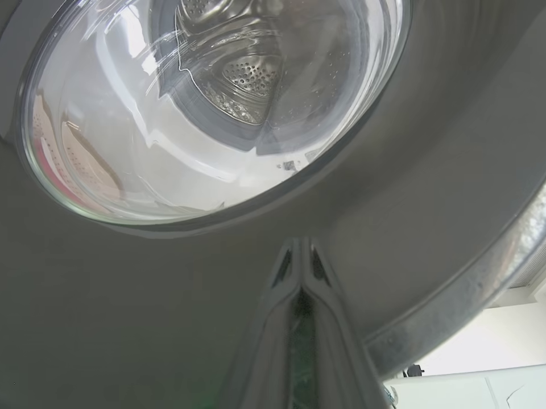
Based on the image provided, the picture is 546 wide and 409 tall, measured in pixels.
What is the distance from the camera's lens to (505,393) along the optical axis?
3.333 feet

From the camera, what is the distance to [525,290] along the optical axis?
7.828 ft

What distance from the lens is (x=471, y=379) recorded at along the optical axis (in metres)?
1.11

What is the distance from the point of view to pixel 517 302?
229.6 centimetres

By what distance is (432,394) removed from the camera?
3.575ft

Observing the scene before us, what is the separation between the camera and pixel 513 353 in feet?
6.27

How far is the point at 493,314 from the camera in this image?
2.24m

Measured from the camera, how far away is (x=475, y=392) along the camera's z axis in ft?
3.47
